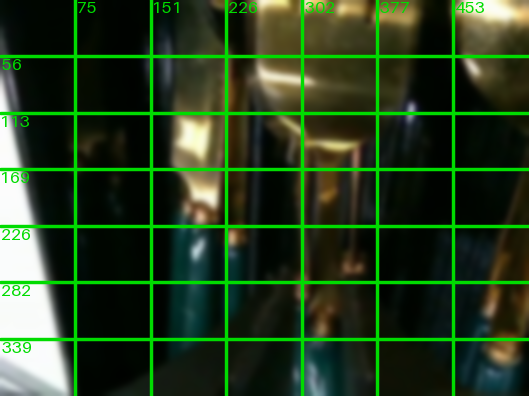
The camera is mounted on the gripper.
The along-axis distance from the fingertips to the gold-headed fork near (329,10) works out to 1.3 centimeters.
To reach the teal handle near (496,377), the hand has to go right.
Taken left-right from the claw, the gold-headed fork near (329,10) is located 0.3 centimeters to the right.
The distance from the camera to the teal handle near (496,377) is 14.4 centimeters.
